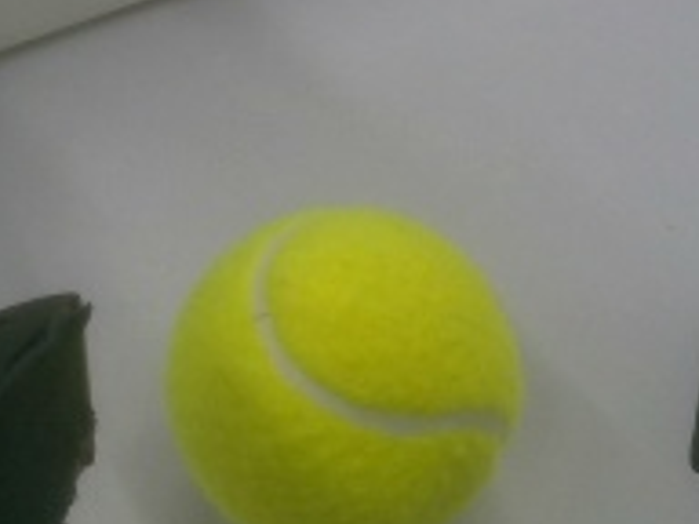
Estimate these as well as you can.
| estimated depth of the spot at (595, 194) (centimeters) | 24.0 |
| the ball located at (344, 380) vs the spot at (664, 161) nearer camera | ball located at (344, 380) |
| camera depth of the spot at (420, 85) (centimeters) | 27.5 |
| the spot at (395, 376) distance to camera (centimeters) | 12.4 |
| far object the spot at (660, 85) vs the spot at (431, 489) | spot at (660, 85) |
| range the ball located at (344, 380) to the spot at (664, 267) (centimeters) | 13.3 |
| camera-to-spot at (664, 267) distance (centimeters) | 22.2 |
